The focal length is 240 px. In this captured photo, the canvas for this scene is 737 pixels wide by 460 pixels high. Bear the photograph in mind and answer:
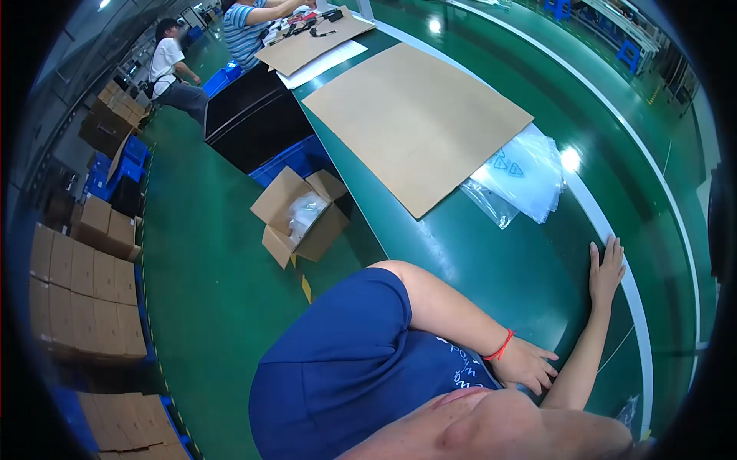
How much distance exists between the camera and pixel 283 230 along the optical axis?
1169 millimetres

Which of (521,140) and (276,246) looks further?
(276,246)

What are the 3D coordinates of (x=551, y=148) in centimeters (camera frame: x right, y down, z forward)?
(40.8, -16.7, 38.6)

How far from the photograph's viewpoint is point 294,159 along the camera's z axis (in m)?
1.198

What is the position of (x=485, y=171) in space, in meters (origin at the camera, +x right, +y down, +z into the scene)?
(0.228, -0.101, 0.409)

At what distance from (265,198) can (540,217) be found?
103.8 centimetres

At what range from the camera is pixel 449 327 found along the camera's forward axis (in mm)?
286

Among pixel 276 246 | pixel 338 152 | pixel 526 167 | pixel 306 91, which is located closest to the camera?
pixel 526 167

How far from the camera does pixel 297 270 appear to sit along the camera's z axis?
48.69 inches

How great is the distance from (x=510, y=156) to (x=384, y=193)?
274 millimetres

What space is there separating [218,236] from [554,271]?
5.597ft

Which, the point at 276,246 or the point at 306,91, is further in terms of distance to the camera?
the point at 276,246

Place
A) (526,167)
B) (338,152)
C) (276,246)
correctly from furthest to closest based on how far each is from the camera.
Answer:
1. (276,246)
2. (338,152)
3. (526,167)

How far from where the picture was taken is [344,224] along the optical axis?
3.817 feet

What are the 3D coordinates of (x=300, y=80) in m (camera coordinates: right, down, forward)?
(-0.214, -0.457, 0.633)

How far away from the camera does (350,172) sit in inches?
18.84

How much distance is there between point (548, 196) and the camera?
36.3cm

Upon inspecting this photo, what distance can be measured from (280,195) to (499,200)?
93.5cm

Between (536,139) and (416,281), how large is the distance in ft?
1.354

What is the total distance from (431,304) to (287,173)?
0.936 m

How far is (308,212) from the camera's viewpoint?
3.928ft

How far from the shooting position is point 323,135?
21.03 inches
